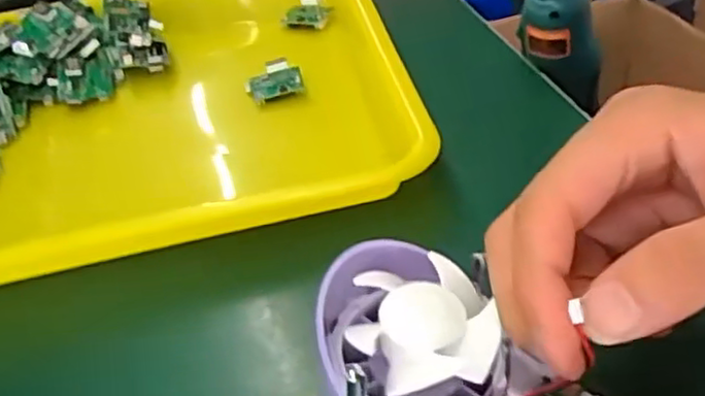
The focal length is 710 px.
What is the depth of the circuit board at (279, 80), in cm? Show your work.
Opposite edges: (247, 90), (302, 74)
True size ≈ 3.3 cm
Apparent size = √((302 − 247)² + (90 − 74)²) = 57 px
Distance from the camera = focal length × true size / apparent size = 710 × 3.3 / 57 = 41.1 cm
